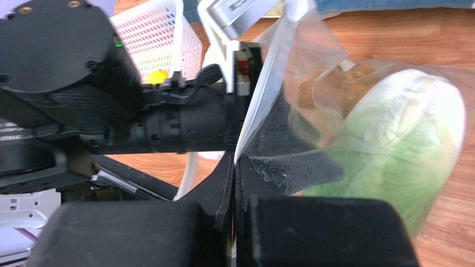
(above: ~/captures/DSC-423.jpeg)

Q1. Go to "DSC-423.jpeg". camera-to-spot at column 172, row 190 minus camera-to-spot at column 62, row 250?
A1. approximately 44.1 cm

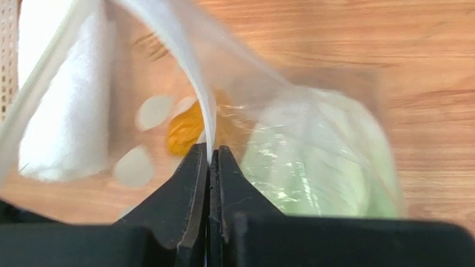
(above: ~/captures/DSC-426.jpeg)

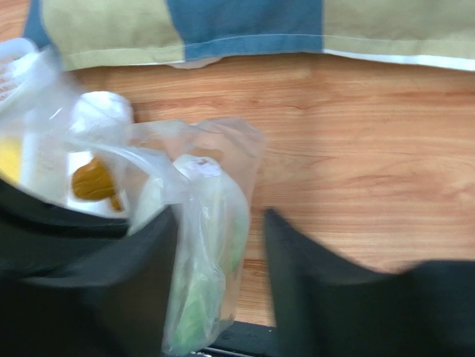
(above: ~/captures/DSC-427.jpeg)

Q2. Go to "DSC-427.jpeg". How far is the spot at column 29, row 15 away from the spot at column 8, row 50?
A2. approximately 5.8 cm

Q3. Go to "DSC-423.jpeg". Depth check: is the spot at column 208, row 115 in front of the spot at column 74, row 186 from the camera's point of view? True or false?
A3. true

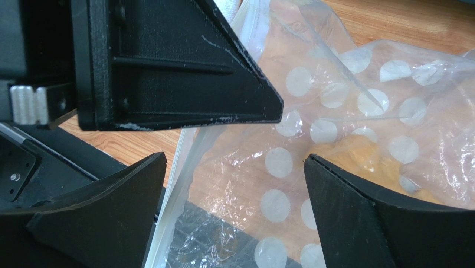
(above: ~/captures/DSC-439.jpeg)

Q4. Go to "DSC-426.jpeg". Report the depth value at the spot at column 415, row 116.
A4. approximately 31.4 cm

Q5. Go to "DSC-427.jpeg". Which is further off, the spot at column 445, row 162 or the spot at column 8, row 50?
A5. the spot at column 8, row 50

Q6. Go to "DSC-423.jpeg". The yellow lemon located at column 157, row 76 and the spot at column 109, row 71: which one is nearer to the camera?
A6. the spot at column 109, row 71

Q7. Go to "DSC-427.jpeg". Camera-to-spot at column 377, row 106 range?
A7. approximately 36.2 cm

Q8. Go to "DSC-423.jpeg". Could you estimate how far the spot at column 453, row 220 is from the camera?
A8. approximately 24.9 cm

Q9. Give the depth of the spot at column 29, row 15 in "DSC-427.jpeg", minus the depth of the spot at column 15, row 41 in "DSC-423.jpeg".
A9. 31.3 cm

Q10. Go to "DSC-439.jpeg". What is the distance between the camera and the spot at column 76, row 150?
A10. approximately 33.8 cm

